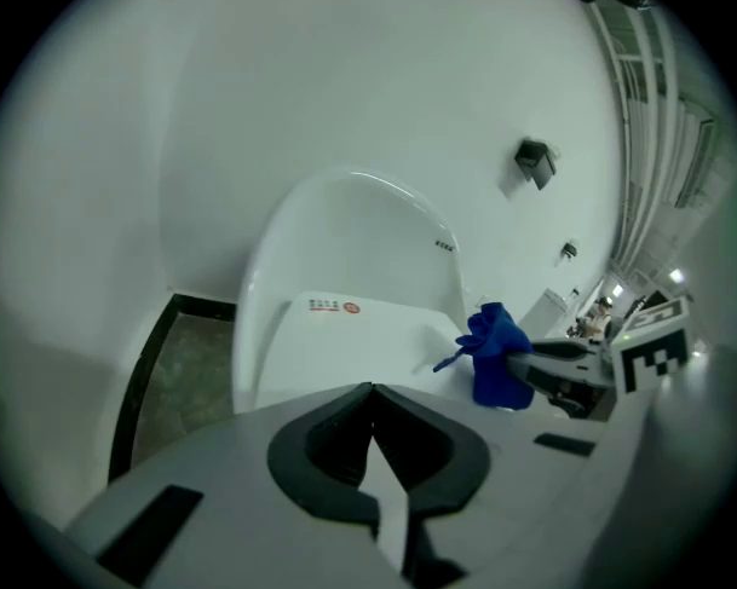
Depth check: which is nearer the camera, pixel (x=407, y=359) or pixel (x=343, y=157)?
pixel (x=407, y=359)

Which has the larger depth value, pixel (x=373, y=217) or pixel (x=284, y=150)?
pixel (x=284, y=150)

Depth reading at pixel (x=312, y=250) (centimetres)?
22.5 cm

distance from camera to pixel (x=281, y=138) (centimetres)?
33.4 cm

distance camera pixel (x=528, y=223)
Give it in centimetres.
74.1 cm

